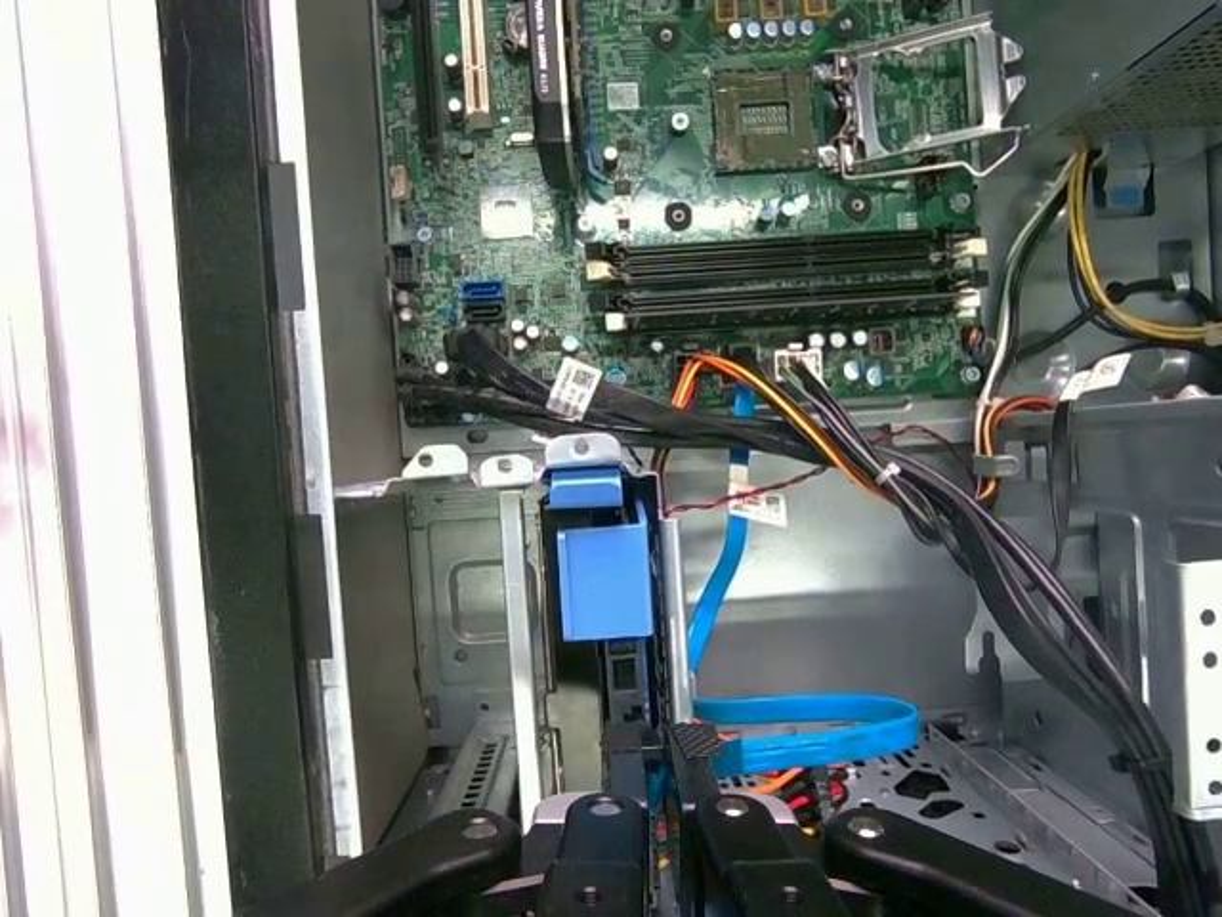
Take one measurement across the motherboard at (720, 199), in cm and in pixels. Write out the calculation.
Actual span ≈ 24.4 cm
Opposite edges: (388, 199), (974, 199)
Span in pixels = 974 - 388 = 586 px
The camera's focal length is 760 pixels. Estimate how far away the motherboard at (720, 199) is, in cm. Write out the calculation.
Depth = focal length · actual span / span in pixels = 760 · 24.4 / 586 = 31.6 cm
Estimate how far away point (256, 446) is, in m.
0.159
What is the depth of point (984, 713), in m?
0.334
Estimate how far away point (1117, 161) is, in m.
0.318
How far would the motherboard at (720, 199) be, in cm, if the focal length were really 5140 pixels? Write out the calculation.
Depth = focal length · actual span / span in pixels = 5140 · 24.4 / 586 = 214.0 cm
